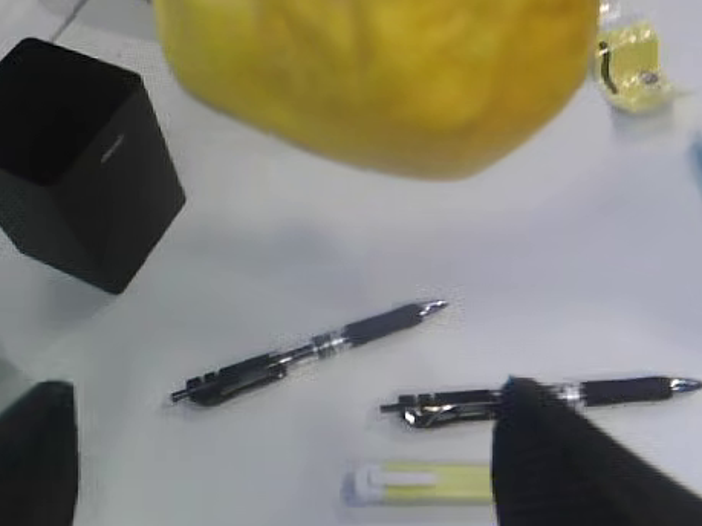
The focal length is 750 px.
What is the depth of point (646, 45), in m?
0.450
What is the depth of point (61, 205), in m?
0.342
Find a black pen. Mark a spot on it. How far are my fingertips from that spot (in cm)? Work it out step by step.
Where the fingertips would meet: at (284, 433), depth ≈ 12.0 cm
Black pen: at (213, 389), depth ≈ 36.9 cm
Ahead = object depth − fingertip depth = 36.9 − 12.0 = 24.9 cm
Right of the fingertips ≈ -3.0 cm
Down from the fingertips ≈ 4.4 cm
Total distance = √(ahead² + right² + down²) = √(24.9² + (-3.0)² + 4.4²) = 25.5 cm
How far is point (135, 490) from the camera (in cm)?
35.5
